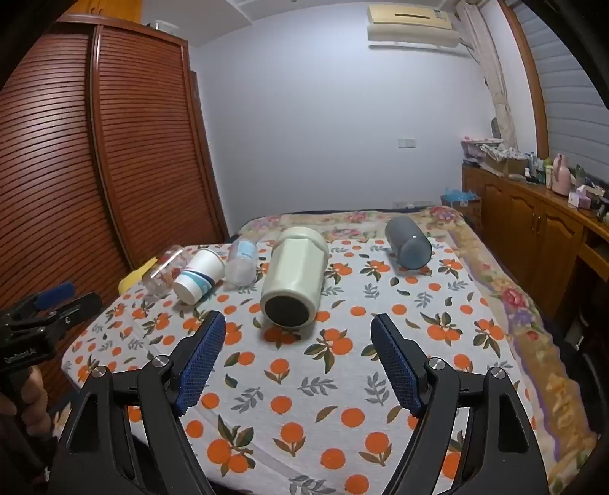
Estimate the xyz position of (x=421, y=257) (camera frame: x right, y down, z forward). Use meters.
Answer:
(0.201, 0.009, 0.347)

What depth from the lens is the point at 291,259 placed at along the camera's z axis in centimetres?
30.1

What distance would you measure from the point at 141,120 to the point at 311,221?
3.699ft

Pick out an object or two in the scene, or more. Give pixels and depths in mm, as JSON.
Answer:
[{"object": "orange-print sheet", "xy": [305, 381], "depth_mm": 215}, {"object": "big cream cup", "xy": [295, 276], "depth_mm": 274}, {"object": "blue-grey cup", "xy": [408, 244], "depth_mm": 342}]

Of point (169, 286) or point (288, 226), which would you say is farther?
point (288, 226)

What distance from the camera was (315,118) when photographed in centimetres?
191.1

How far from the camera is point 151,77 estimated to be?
2.539 feet

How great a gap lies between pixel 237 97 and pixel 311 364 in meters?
2.462

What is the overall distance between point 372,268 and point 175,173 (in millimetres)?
1137

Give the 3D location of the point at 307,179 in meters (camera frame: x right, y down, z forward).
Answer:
(0.086, -0.707, 2.200)

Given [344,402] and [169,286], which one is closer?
[344,402]

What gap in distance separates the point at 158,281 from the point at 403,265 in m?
0.438

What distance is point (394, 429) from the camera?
148mm

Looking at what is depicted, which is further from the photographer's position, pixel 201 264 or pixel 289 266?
pixel 201 264

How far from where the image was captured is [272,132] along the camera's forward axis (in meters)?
2.048

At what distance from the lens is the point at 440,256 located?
38.3 cm

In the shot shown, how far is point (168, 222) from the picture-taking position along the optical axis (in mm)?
1034

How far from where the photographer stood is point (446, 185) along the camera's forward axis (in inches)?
74.95
